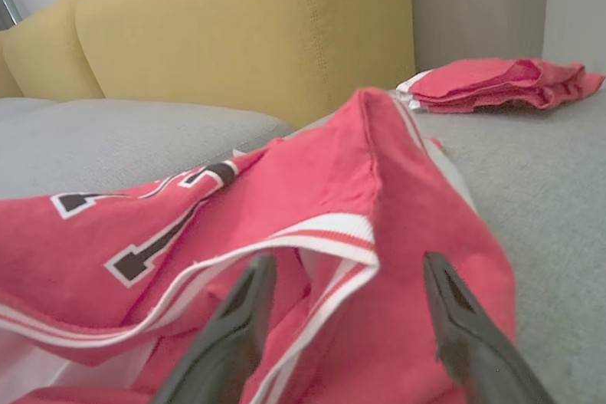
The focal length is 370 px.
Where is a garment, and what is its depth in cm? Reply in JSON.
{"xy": [460, 87], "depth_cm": 36.0}
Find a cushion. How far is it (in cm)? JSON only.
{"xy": [86, 144], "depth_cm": 58.2}
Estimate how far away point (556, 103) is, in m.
0.338
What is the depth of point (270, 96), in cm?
71.3
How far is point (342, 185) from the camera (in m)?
0.120
